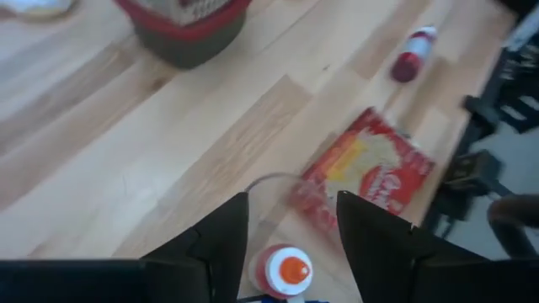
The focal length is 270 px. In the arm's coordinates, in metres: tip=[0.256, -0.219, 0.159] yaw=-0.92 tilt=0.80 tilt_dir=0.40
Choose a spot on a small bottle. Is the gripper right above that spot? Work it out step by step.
Small bottle: at (285, 271)
Spot straight below the gripper: (238, 245)
Offset right in the picture ~ 0.015 m
Offset up in the picture ~ -0.025 m
Picture right, in the arm's axes = (cos(yaw), sin(yaw)) = (cos(-0.92), sin(-0.92)) = (0.606, -0.796)
Picture up, in the arm's axes = (-sin(yaw), cos(yaw)) = (0.796, 0.606)
Move = offset right * picture right + offset up * picture up = 0.015 * (0.606, -0.796) + (-0.025) * (0.796, 0.606) = (-0.011, -0.027) m
Target = tip + move = (0.256, -0.219) + (-0.011, -0.027) = (0.245, -0.246) m
Distance to move = sqrt((-0.011)**2 + (-0.027)**2) = 0.029 m
Lined up (within 0.02 m)? 0.029 >= 0.02, so no
